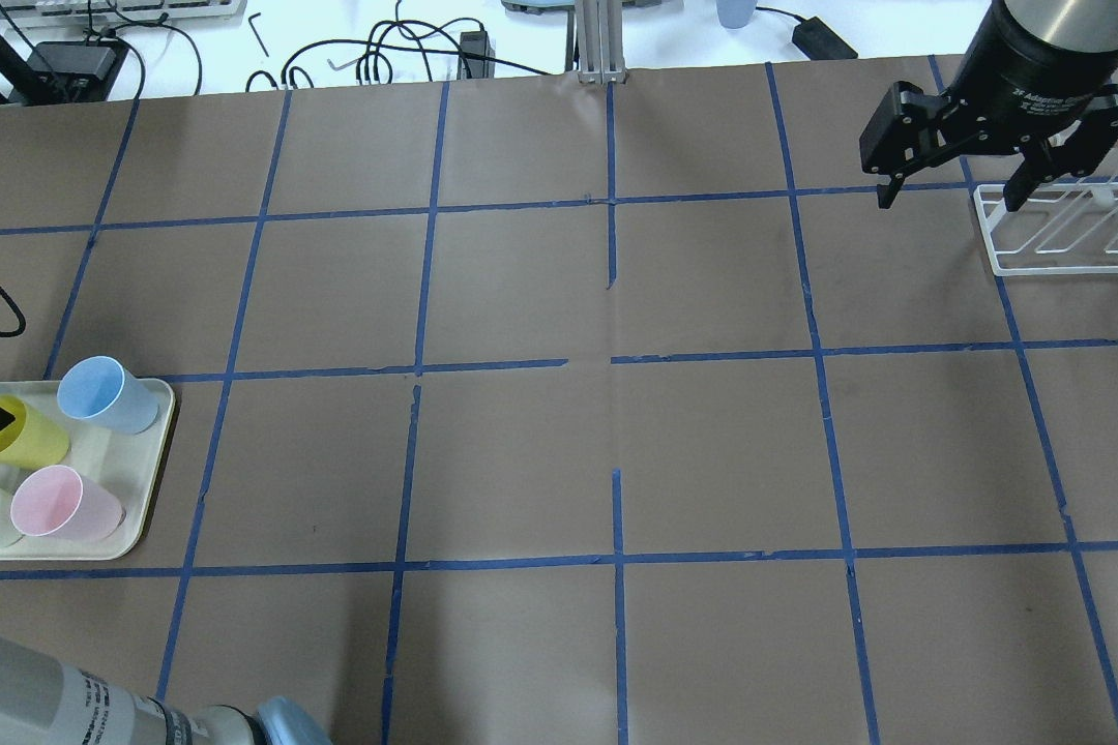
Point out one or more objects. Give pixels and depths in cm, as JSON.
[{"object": "blue cup on desk", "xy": [732, 13], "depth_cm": 118.2}, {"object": "black allen key", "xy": [255, 16], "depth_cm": 128.8}, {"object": "black desk power brick", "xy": [811, 35], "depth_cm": 116.6}]
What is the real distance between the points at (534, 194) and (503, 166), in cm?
7.2
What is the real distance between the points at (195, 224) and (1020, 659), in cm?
113.4
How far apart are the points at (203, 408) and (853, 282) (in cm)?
82.2
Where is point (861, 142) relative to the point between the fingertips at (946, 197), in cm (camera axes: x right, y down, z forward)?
-8.0, -2.6, -4.7
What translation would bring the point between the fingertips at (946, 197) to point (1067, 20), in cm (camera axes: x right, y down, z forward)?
-3.0, -4.1, -18.5
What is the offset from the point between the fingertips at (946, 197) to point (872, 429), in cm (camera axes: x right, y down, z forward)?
5.6, 19.7, 29.4
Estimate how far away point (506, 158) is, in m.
1.031
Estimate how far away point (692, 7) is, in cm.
123.2
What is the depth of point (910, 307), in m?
0.893
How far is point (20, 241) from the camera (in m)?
1.006
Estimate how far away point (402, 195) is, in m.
1.006
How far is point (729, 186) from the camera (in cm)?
98.1
